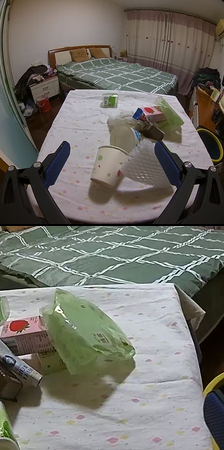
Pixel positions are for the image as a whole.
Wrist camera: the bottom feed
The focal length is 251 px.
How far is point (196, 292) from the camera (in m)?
1.084
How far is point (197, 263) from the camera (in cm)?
123.6
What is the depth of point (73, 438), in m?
0.279
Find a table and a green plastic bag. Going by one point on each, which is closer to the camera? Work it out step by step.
Table: at (101, 443), depth ≈ 27.0 cm
Green plastic bag: at (89, 337), depth ≈ 33.5 cm
Comparison: 27.0 < 33.5
Closer to the camera: table
